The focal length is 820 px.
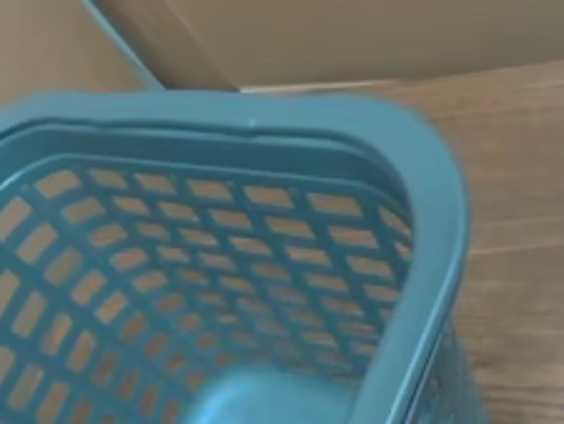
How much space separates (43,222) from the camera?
46.2cm

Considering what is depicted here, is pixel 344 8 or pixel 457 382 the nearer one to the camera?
pixel 457 382

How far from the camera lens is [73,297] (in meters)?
0.486

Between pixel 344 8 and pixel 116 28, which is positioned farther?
pixel 116 28

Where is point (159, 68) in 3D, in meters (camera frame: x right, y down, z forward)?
(-0.132, -0.153, 0.872)

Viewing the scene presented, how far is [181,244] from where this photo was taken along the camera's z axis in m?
0.453

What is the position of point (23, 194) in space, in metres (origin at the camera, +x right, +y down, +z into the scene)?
(-0.144, -0.010, 0.450)

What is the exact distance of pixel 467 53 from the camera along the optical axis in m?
0.701

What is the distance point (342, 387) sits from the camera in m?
0.524

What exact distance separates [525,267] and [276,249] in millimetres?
228

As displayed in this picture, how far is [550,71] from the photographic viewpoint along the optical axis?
64.1 cm

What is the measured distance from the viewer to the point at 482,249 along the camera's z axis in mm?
578

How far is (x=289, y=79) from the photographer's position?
2.650ft

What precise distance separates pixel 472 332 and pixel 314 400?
11.4cm

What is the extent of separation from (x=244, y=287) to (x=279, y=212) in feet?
0.360

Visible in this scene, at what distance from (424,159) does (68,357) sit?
0.965 ft

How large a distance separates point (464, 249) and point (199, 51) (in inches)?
24.06

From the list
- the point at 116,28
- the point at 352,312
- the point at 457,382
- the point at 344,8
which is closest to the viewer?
the point at 457,382

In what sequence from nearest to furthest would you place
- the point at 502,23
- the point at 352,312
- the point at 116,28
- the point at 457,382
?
the point at 457,382 < the point at 352,312 < the point at 502,23 < the point at 116,28

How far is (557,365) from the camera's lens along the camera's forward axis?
19.90 inches

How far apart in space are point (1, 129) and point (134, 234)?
0.312 ft

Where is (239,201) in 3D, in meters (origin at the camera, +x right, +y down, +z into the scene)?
(-0.020, -0.005, 0.380)
